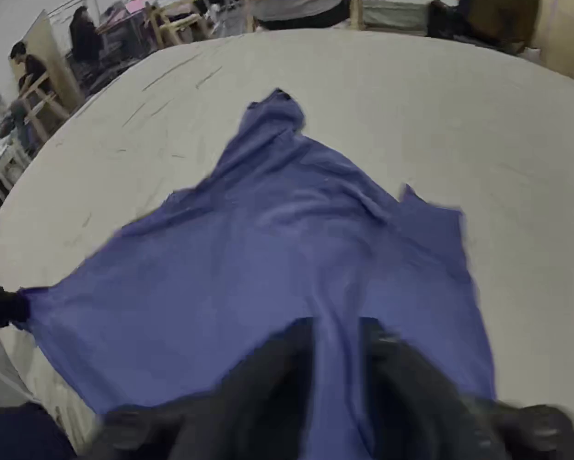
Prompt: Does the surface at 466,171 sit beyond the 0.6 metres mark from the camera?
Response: no

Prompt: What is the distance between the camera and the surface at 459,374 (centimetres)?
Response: 15 centimetres

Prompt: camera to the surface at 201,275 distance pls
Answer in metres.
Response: 0.26 metres

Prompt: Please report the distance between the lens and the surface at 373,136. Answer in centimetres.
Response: 32 centimetres

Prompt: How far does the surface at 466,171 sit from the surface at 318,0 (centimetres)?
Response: 100 centimetres

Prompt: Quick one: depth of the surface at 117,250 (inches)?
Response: 12 inches

